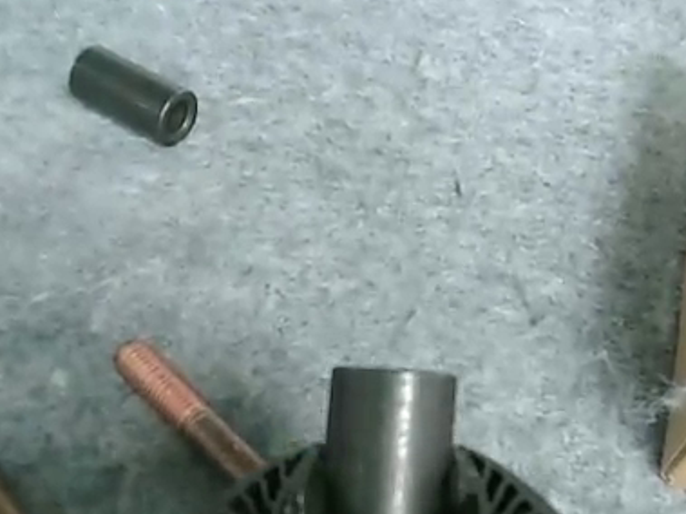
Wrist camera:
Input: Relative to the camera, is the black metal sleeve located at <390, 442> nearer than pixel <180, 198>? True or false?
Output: True
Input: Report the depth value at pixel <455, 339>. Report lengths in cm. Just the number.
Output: 21.7
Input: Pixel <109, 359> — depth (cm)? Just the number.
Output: 20.6
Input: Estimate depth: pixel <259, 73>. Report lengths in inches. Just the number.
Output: 11.2
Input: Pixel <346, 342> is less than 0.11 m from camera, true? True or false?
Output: False
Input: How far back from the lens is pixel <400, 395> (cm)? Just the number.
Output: 11.9
